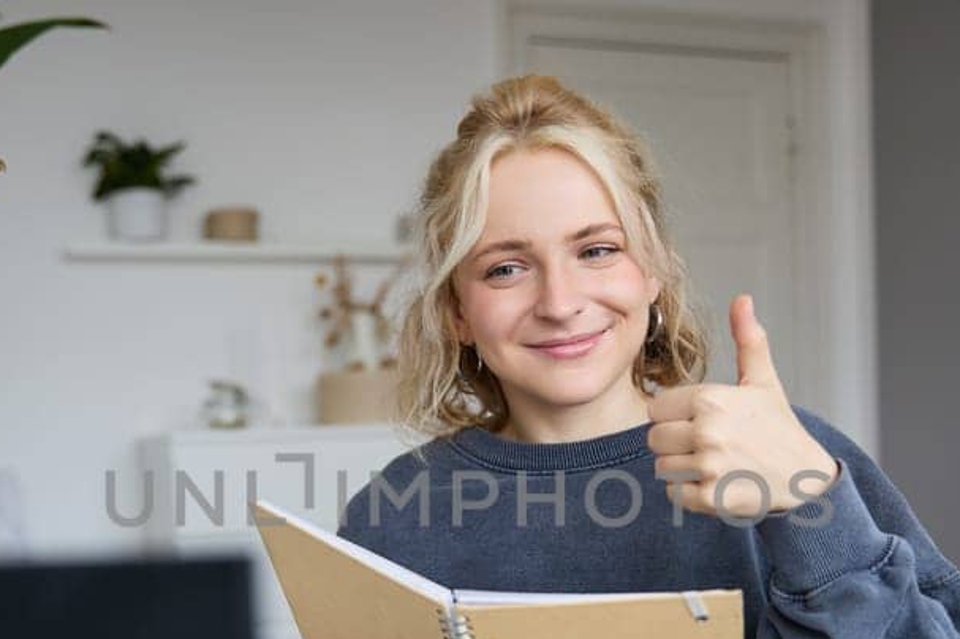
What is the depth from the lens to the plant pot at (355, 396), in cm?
388.3
